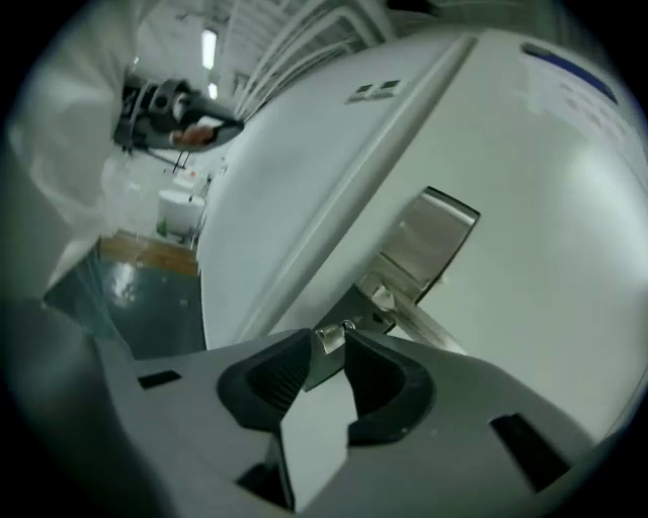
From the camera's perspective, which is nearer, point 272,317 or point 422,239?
point 422,239

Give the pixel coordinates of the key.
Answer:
(331, 337)

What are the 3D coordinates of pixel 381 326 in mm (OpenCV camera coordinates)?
(64, 83, 165)

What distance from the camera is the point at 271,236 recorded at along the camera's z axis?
438 millimetres

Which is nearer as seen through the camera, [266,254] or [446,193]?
[446,193]

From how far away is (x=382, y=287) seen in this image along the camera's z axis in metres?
0.169

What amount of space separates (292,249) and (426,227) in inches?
10.76

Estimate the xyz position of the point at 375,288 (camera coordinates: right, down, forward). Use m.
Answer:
(0.057, 0.039, 0.174)

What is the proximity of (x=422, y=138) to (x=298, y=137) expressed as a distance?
576 millimetres

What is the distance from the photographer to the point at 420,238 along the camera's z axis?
0.520ft

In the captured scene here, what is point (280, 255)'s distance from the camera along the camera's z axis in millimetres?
381

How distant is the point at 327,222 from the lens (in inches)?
11.22

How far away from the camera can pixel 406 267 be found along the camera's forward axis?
0.528 ft

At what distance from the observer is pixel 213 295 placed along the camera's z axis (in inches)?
26.26

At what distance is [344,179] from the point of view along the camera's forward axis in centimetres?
29.0

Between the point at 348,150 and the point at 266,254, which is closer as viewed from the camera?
the point at 348,150

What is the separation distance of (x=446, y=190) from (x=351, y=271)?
0.526 ft

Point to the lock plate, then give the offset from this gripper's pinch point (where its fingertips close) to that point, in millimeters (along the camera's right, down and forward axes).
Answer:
[433,241], offset (126, -69, 43)

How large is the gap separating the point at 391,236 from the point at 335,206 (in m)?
0.137
